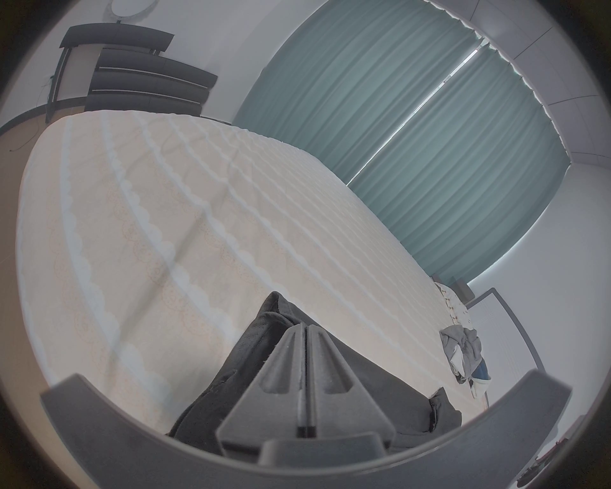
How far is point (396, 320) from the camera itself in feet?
1.10

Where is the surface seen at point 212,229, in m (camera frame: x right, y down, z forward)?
(-0.115, -0.019, 0.188)

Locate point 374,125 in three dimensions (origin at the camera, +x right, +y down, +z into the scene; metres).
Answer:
(0.633, -1.078, 1.233)

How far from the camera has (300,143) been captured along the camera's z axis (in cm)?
155.1

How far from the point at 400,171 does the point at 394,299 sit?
1362 millimetres

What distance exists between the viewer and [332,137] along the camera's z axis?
4.654 feet

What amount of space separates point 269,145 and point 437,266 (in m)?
1.89

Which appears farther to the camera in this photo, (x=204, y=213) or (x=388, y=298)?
(x=388, y=298)

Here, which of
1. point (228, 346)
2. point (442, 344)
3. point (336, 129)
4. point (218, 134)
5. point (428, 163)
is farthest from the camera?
point (336, 129)

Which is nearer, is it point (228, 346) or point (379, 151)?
point (228, 346)

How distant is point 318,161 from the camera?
1.20 metres

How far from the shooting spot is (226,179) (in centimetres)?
26.8

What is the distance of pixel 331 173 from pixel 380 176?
1.880ft

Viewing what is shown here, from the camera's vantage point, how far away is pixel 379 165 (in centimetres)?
135.4

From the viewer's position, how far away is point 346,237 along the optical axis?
45.8cm

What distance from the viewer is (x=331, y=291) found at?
0.858 feet

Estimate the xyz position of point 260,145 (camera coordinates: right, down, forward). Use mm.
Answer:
(-156, -351, 525)

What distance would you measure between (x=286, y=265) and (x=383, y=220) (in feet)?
5.04

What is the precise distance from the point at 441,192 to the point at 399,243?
2.376 feet

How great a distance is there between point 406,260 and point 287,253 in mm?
910

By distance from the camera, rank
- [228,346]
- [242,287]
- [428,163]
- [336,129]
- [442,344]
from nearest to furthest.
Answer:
1. [228,346]
2. [242,287]
3. [442,344]
4. [428,163]
5. [336,129]

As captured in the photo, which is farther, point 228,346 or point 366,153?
point 366,153

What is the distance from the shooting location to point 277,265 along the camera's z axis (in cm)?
22.3
